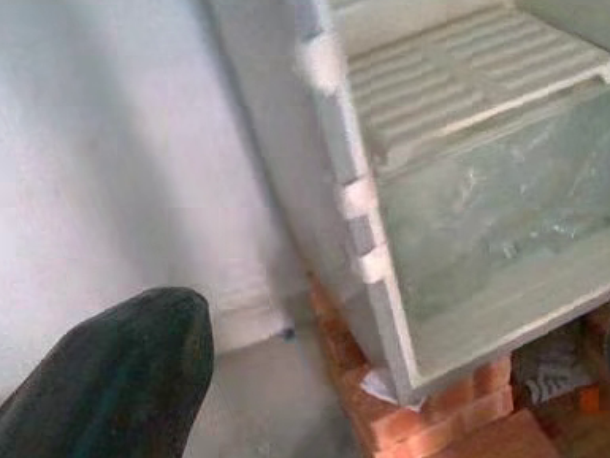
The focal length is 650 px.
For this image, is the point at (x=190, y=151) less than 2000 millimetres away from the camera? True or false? true
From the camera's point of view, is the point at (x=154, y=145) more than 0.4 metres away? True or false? true
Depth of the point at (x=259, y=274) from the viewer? 111.2 centimetres, roughly.
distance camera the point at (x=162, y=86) Estimated at 91.6 centimetres.
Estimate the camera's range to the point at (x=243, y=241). It's roughly 106.9 centimetres from the lens.
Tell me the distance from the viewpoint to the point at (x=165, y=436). It's about 8.5 centimetres away.
